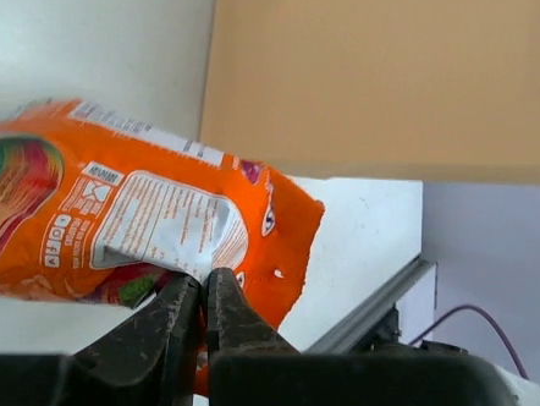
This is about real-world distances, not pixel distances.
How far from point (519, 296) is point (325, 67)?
69.9 cm

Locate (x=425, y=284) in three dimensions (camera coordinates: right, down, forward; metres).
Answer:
(0.271, 0.143, 0.864)

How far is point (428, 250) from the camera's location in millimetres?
896

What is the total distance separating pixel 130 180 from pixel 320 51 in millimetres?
193

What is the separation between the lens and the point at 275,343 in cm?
8.6

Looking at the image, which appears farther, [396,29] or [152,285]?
[396,29]

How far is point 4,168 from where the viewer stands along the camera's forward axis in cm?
15.0

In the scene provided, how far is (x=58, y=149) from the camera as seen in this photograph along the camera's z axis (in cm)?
15.6

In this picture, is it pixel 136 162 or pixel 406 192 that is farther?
pixel 406 192

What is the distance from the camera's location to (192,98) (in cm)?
35.5

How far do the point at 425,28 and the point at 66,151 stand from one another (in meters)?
0.205

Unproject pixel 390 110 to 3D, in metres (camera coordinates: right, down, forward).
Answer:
(0.067, -0.052, 0.279)

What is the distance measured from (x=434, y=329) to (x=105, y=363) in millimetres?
956

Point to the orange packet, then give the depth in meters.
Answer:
[86,219], 0.136 meters

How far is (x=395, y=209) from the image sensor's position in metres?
0.719

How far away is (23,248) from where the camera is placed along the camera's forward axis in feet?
0.418

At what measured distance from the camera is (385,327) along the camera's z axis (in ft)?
2.336

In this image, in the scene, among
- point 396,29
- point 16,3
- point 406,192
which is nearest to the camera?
point 16,3
